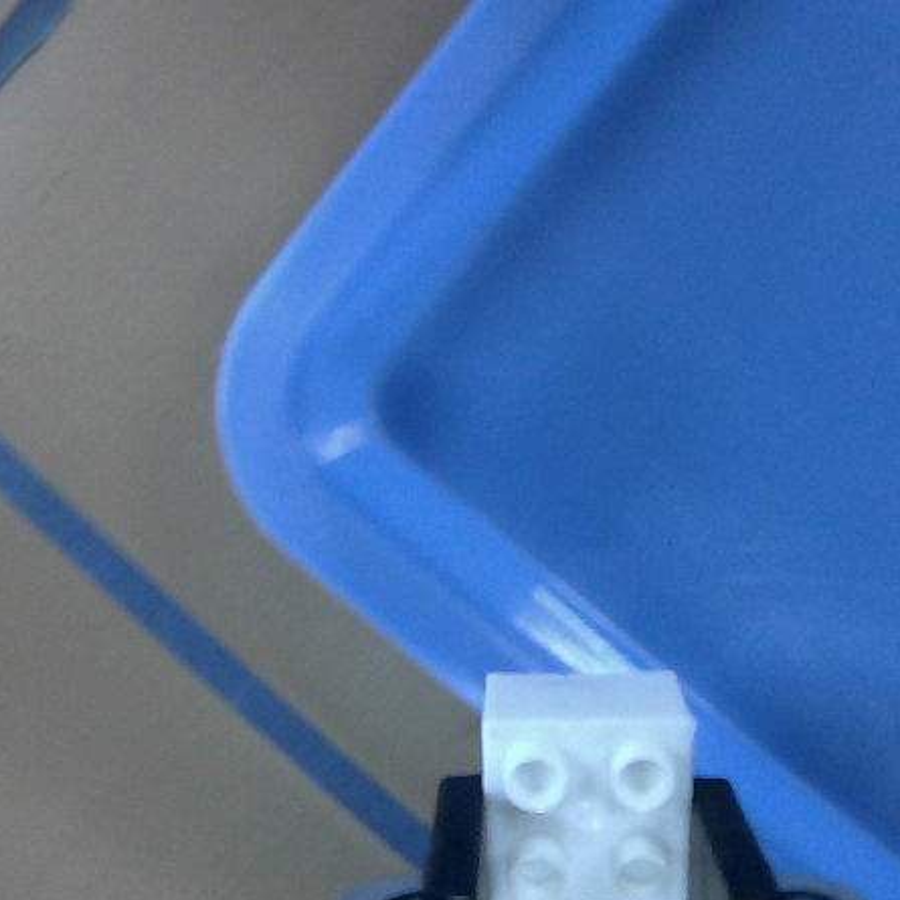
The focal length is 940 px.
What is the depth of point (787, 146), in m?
0.203
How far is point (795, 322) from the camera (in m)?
0.207
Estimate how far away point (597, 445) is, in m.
0.213
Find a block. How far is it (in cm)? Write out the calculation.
Position in the image: (585, 749)
Endpoints: (484, 789), (690, 789)
Apparent span = 690 - 484 = 206 px
Real span ≈ 3.1 cm
Depth = focal length * real span / apparent span = 940 * 3.1 / 206 = 14.1 cm
